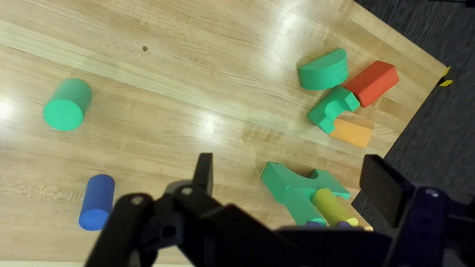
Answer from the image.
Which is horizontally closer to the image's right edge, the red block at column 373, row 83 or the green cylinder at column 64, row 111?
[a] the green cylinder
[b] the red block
b
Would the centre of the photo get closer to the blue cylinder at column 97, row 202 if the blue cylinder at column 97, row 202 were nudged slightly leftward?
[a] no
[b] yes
a
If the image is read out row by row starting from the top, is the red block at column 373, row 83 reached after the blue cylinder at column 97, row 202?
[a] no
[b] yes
a
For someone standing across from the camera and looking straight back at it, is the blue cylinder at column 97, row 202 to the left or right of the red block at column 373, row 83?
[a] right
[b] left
a
